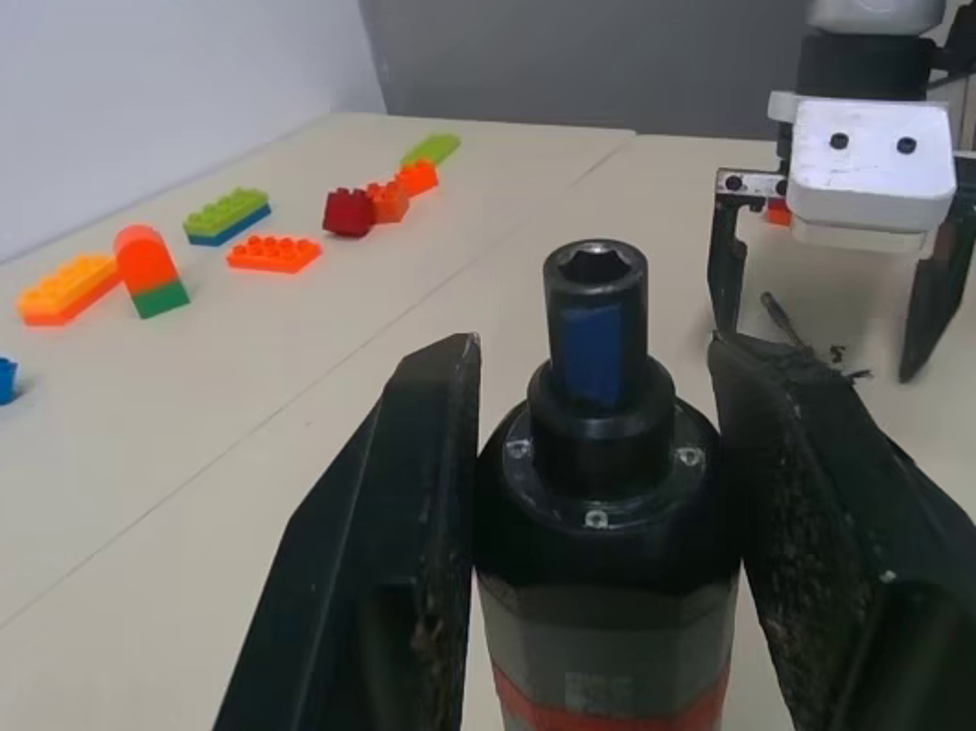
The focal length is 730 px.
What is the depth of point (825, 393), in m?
0.073
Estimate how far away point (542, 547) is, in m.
0.077
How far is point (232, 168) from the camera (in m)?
0.689
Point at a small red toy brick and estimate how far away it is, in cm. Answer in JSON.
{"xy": [348, 216], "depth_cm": 49.2}
